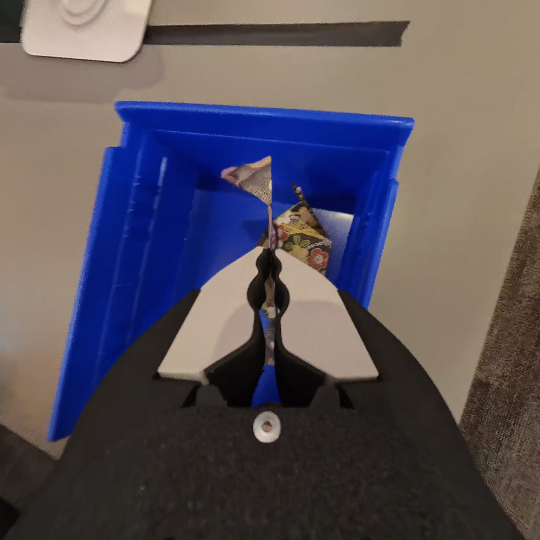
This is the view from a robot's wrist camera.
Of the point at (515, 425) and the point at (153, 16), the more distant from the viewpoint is the point at (515, 425).
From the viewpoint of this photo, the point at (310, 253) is 21 centimetres away.
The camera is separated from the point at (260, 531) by 4 centimetres.
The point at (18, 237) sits 35 centimetres from the camera.
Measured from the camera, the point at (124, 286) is 21 centimetres away.
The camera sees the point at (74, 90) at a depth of 32 centimetres.
